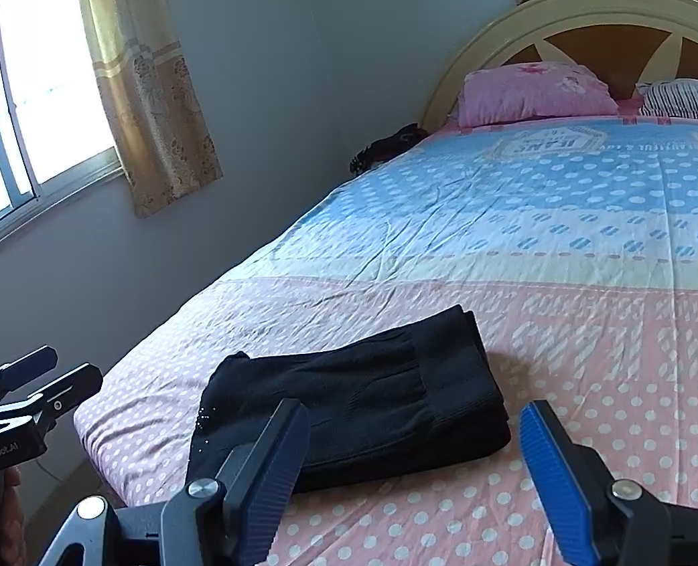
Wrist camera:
If I'm looking through this camera, how far away is the spot at pixel (400, 148) (m)? Number only. Answer: 1.782
Depth estimate for the spot at pixel (359, 140), please. Report lengths in m. Number only. Answer: 2.274
Which one is less deep in the scene, the spot at pixel (665, 478) or the spot at pixel (278, 245)? Answer: spot at pixel (665, 478)
distance from camera to the spot at pixel (85, 187) (m)? Number only. Answer: 1.184
